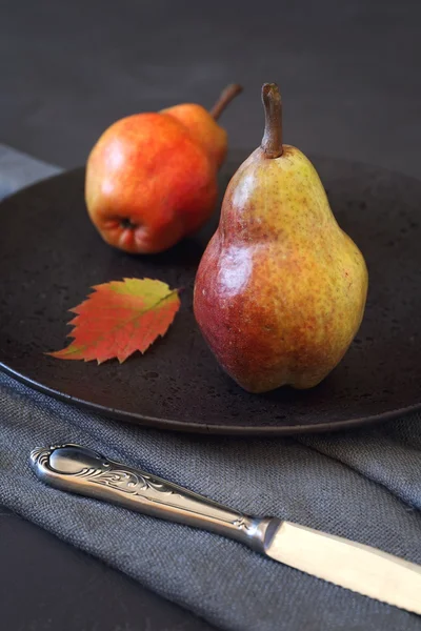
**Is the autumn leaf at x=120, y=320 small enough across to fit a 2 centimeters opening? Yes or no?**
no

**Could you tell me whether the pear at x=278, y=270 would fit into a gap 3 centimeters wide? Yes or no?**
no

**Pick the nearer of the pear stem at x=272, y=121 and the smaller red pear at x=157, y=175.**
I'd say the pear stem.

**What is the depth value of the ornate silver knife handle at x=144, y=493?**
About 47.0 centimeters from the camera.

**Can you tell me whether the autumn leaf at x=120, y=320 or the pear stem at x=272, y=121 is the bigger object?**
Larger one: the autumn leaf.

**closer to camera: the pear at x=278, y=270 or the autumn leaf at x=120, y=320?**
The pear, I think.

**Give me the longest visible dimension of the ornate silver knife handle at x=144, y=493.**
Approximately 8.9 centimeters.

